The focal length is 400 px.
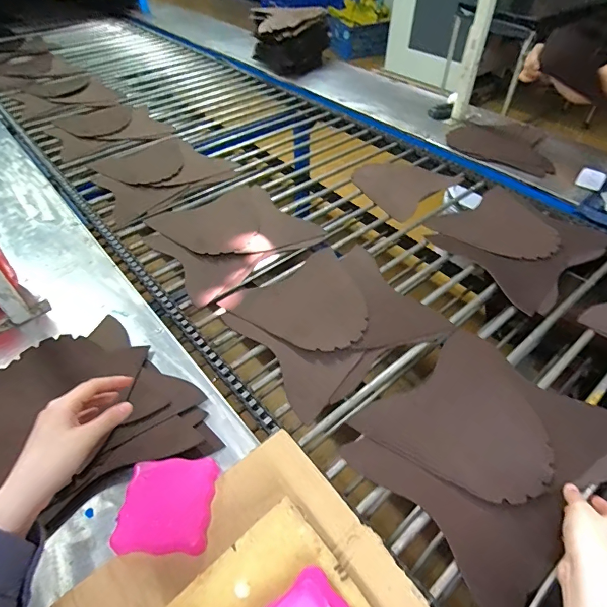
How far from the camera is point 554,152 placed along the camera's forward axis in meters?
1.057

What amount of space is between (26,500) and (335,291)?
0.531 m

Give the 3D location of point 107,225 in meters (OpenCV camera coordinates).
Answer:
(-0.439, -0.175, 0.905)

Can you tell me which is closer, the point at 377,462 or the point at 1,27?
the point at 377,462

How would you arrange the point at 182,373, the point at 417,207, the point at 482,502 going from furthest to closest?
the point at 417,207
the point at 182,373
the point at 482,502

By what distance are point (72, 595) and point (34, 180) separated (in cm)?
96.1

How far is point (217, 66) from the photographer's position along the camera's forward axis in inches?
62.18

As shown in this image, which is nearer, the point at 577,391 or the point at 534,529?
the point at 534,529

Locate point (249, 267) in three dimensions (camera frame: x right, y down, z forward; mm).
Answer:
(-107, -71, 808)

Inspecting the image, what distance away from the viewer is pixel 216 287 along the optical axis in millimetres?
771

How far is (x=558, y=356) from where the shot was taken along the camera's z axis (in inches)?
25.86

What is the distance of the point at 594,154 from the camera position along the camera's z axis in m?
1.041

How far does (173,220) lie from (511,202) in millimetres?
782

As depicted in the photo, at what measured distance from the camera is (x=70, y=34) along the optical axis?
1.683 metres

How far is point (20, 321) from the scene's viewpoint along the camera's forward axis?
70.1 centimetres

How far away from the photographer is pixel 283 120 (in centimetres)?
128.5

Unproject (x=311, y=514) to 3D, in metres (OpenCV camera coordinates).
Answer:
(0.009, 0.253, 0.486)

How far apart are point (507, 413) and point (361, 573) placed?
0.295 meters

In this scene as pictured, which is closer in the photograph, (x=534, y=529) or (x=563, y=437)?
(x=534, y=529)

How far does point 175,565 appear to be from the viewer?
0.445 m

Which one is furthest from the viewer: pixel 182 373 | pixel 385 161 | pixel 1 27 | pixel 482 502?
pixel 1 27

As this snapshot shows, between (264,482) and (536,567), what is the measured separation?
32.9 cm

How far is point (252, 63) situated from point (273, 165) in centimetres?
83.3
